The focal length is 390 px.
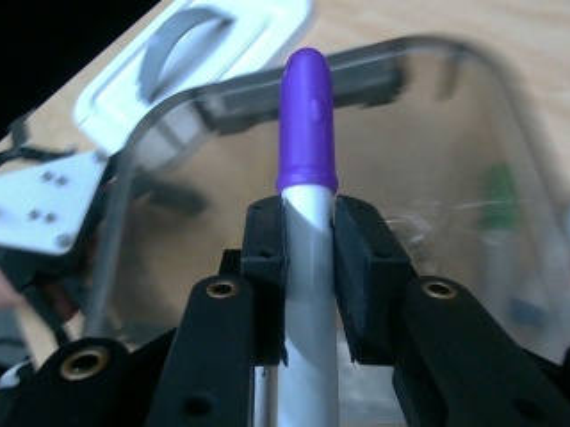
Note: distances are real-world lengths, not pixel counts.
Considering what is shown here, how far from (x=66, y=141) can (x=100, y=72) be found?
0.09 metres

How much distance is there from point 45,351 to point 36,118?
0.27 m

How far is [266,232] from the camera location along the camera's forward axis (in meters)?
0.08

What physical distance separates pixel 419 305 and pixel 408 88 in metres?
0.13

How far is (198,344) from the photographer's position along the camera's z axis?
0.06 meters

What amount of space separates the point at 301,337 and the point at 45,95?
570 millimetres

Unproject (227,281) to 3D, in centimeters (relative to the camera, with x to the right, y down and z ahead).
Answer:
(-1.1, 1.3, 7.3)

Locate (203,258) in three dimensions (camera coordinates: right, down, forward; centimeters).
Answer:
(-6.1, 3.4, 28.8)

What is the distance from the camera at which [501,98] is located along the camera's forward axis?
0.14 meters

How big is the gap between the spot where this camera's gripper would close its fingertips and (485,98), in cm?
9.4

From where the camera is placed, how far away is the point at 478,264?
237 mm

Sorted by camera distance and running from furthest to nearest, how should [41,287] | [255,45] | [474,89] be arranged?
[255,45] > [41,287] > [474,89]

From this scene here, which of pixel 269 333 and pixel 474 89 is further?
pixel 474 89

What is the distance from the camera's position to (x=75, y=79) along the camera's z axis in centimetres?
43.6

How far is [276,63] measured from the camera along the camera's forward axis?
0.35m

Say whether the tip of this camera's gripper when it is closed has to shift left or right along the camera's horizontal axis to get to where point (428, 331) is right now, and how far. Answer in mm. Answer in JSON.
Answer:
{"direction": "right", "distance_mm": 18}

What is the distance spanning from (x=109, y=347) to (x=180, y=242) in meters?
0.24

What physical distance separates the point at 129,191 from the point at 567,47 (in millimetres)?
313

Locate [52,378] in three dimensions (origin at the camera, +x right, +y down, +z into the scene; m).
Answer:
(-0.034, 0.024, 0.054)

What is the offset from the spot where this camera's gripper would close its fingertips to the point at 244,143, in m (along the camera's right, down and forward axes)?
(-0.029, -0.049, 0.120)

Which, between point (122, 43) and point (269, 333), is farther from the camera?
point (122, 43)

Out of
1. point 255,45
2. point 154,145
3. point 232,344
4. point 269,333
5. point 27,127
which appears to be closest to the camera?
point 232,344

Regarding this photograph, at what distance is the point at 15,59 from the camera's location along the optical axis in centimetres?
48.3

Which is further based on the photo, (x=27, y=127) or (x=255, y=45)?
(x=27, y=127)

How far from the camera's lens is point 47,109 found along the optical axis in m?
0.43

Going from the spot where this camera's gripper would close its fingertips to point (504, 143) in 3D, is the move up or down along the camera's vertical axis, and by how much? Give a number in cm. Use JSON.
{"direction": "up", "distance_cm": 3.0}

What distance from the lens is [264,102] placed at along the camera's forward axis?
0.617 feet
